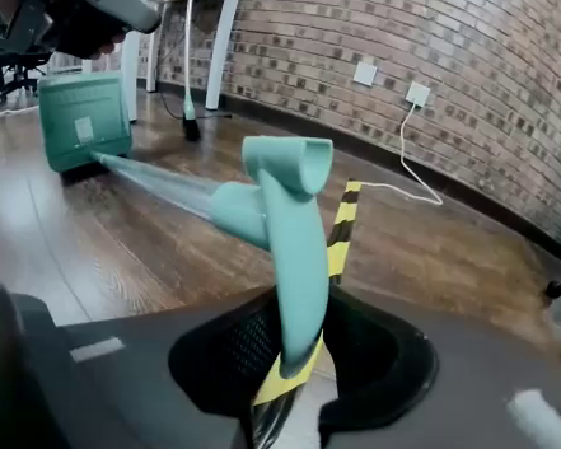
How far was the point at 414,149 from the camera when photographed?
698mm

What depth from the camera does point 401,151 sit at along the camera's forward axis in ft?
2.391

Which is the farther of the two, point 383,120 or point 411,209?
point 383,120

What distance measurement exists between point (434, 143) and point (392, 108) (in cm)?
25.2

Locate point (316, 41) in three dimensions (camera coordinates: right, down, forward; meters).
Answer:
(0.140, -0.820, 0.616)

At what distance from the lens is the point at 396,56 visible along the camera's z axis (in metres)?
0.518

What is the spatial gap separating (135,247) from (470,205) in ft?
4.032

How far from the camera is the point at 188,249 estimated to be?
0.927 ft

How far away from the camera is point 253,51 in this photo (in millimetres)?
751

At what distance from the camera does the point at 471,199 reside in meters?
0.669

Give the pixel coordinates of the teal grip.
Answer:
[294, 242]

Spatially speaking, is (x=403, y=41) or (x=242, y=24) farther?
(x=242, y=24)

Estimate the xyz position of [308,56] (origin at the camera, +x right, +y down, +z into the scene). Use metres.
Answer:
(0.111, -0.768, 0.670)

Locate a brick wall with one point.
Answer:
(468, 0)

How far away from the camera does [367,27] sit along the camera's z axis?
49.5 centimetres

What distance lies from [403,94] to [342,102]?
10.98 inches

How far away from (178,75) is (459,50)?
63.50 inches

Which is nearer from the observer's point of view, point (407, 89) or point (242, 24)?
point (407, 89)

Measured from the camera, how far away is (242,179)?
1.515 ft
